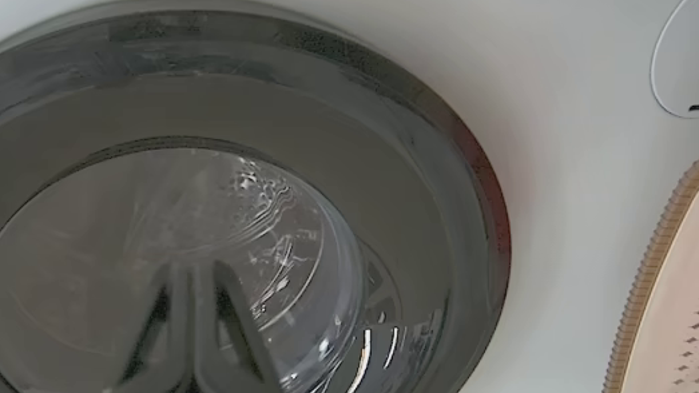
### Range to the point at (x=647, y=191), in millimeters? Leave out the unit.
555

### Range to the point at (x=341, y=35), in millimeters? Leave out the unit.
373

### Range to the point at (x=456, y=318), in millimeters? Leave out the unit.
531

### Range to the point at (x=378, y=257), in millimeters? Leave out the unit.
491

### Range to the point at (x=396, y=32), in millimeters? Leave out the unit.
419

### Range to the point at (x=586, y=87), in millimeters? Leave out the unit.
484

